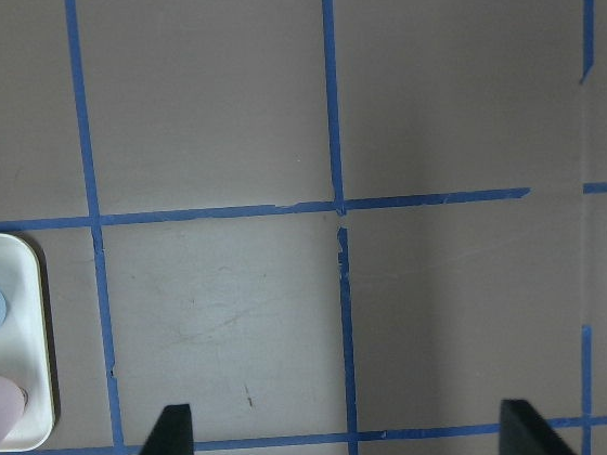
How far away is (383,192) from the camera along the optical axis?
0.49m

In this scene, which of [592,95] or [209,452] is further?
[209,452]

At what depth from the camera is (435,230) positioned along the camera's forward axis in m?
0.49

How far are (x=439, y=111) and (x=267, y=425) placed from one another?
1.176 ft

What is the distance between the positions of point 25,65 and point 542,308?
1.826ft

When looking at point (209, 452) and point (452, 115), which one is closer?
point (452, 115)

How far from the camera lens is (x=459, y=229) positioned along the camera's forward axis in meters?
0.49

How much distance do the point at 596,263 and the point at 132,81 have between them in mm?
487

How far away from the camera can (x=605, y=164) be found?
0.49m

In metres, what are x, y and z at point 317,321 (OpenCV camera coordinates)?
(0.014, 0.094, 0.504)

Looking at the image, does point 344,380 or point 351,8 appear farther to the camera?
point 344,380

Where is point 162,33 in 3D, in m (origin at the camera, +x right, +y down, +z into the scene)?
(-0.133, -0.184, 0.477)

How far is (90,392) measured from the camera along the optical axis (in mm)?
512

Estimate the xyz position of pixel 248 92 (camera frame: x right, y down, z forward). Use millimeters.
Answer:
(-52, -129, 482)

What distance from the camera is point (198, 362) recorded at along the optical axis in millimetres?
508

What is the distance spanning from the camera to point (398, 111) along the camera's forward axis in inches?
19.02

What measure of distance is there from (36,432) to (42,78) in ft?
1.16

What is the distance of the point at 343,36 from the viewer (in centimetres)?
47.6

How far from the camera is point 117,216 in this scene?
49.4 centimetres

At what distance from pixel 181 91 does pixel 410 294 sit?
11.73 inches

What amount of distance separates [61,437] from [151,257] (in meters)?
0.21
